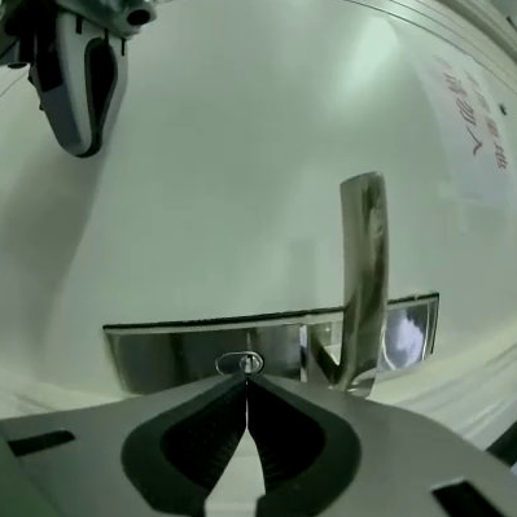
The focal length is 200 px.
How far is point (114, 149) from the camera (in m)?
0.151
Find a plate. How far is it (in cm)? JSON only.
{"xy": [167, 351], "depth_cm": 16.2}
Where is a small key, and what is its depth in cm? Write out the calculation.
Pixel: (242, 363)
Edges: (215, 362), (263, 362)
Span in pixels = 263 - 215 = 48 px
Real span ~ 4.1 cm
Distance from the camera = focal length * real span / span in pixels = 200 * 4.1 / 48 = 17.1 cm
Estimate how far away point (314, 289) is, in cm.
16.2
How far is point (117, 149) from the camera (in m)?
0.151
